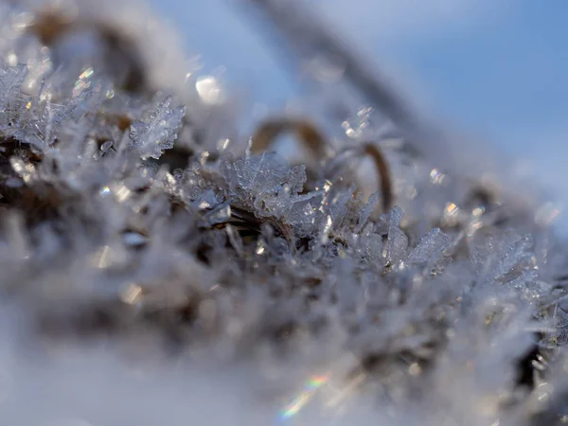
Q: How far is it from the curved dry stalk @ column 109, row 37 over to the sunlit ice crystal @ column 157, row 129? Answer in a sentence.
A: The estimated distance from the sunlit ice crystal @ column 157, row 129 to the curved dry stalk @ column 109, row 37 is 0.030 m.
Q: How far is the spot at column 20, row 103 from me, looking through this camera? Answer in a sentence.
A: The distance between the lens and the spot at column 20, row 103 is 0.039 m.
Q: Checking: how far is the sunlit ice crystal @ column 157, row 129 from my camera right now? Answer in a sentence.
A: Relative to the camera, the sunlit ice crystal @ column 157, row 129 sits at a depth of 0.041 m.
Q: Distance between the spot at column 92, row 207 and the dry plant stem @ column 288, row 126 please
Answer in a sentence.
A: The actual distance between the spot at column 92, row 207 and the dry plant stem @ column 288, row 126 is close to 0.026 m.
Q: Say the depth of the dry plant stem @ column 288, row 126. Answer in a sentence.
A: The distance from the camera to the dry plant stem @ column 288, row 126 is 0.058 m.
